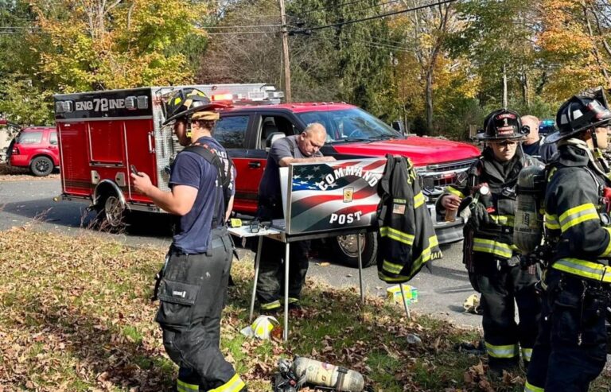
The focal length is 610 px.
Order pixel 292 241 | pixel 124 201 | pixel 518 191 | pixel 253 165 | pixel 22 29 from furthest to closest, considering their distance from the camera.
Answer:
pixel 22 29
pixel 124 201
pixel 253 165
pixel 292 241
pixel 518 191

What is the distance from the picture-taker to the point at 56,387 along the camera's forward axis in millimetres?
4309

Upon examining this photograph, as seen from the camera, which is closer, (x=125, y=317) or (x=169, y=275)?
(x=169, y=275)

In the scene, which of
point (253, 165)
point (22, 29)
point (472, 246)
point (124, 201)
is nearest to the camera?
point (472, 246)

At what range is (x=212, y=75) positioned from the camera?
116 ft

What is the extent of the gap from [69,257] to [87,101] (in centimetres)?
400

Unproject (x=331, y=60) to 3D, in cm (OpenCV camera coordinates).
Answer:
(154, -812, 3641)

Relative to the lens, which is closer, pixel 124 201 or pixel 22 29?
pixel 124 201

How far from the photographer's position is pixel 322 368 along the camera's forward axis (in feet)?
13.6

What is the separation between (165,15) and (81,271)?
50.4 ft

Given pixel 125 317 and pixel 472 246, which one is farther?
pixel 125 317

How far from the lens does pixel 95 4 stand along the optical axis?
20.7 meters

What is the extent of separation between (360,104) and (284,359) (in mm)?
34060

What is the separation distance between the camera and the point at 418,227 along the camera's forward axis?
4777mm

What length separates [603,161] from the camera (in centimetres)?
316

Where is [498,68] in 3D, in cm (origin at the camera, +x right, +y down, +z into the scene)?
(815, -538, 2577)

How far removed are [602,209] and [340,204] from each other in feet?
8.88

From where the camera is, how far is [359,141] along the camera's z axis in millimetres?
8266

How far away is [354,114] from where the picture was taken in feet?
29.3

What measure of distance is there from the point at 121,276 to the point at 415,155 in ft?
12.6

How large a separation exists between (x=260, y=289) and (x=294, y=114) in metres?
3.41

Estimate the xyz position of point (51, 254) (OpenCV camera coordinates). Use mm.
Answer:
(-3478, 795, 8344)

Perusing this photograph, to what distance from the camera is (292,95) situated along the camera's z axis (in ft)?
112
